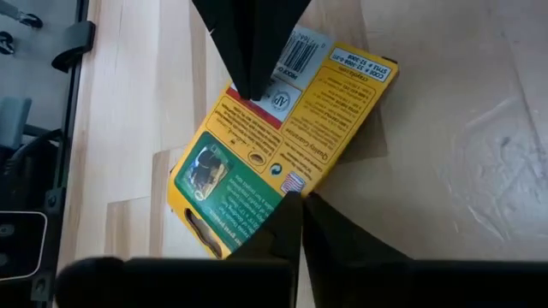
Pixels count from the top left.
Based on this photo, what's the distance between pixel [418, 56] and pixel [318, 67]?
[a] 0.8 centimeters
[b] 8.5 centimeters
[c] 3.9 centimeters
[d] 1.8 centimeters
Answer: c
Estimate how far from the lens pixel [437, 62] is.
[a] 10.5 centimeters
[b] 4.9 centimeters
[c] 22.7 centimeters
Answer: a
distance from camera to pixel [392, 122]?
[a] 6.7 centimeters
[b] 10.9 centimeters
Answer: b
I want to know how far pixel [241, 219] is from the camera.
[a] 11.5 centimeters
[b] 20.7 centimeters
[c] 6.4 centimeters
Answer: a
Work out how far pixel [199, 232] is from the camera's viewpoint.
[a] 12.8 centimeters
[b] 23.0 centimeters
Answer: a
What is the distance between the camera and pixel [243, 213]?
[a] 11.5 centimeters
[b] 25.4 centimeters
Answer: a
